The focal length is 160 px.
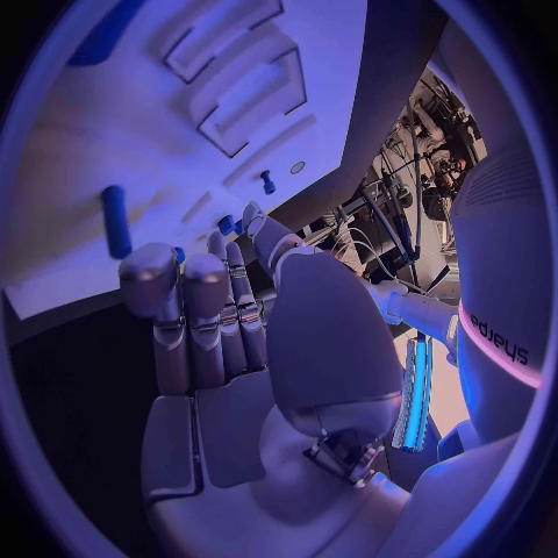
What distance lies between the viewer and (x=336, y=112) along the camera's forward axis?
0.121 metres

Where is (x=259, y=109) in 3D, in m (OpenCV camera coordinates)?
(-0.010, -0.085, 0.076)

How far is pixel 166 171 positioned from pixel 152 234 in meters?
0.081

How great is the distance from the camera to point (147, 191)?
0.095 m

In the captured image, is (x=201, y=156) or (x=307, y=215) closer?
(x=201, y=156)

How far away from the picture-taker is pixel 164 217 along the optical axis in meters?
0.139

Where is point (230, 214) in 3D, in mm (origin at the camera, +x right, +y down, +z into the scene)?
(-63, -73, 210)

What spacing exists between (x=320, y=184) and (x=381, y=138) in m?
0.153

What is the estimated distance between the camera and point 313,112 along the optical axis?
113 mm

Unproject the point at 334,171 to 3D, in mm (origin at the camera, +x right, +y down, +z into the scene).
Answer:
(120, -173, 273)

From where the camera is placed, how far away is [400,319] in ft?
1.234

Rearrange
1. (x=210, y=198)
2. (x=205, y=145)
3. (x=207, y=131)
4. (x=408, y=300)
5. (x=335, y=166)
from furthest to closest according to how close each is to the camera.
(x=408, y=300)
(x=335, y=166)
(x=210, y=198)
(x=205, y=145)
(x=207, y=131)

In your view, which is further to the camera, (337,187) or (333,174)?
(337,187)

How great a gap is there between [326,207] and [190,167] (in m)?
0.508

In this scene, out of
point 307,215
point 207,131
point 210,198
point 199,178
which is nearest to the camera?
point 207,131

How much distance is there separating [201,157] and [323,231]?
173.5 cm

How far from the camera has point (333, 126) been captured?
5.55 inches

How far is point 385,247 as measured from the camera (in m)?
1.286

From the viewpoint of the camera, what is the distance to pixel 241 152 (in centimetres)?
12.5

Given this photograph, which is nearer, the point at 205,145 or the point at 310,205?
the point at 205,145

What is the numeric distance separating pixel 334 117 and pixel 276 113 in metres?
0.094

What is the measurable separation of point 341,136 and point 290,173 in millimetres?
85

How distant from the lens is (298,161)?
0.173 m
